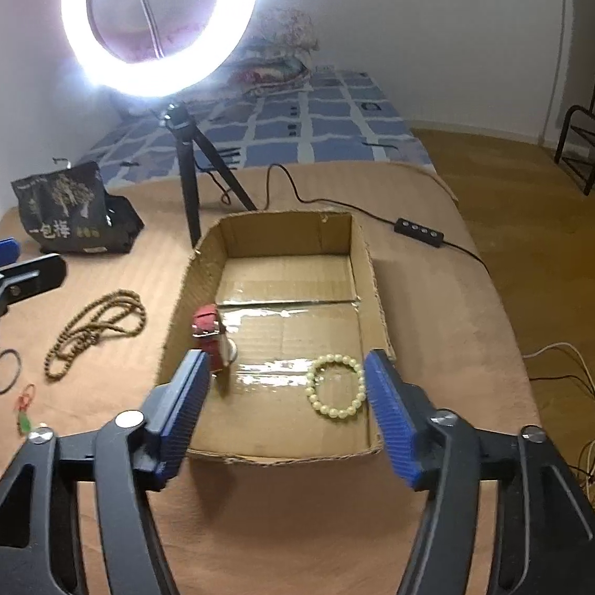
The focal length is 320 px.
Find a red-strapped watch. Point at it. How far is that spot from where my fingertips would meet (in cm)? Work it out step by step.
Where the fingertips would meet: at (289, 361), depth ≈ 12.9 cm
Red-strapped watch: at (208, 327), depth ≈ 26.4 cm
Forward = object depth − fingertip depth = 26.4 − 12.9 = 13.5 cm
Right of the fingertips ≈ -6.7 cm
Down from the fingertips ≈ 1.0 cm
Distance = √(forward² + right² + down²) = √(13.5² + (-6.7)² + 1.0²) = 15.1 cm
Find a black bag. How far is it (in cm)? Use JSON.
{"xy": [67, 211], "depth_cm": 41.3}
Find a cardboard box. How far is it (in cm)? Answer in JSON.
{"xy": [289, 282], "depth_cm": 36.6}
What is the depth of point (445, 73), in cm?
125.6
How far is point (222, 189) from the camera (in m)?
0.536
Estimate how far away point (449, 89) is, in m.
1.313
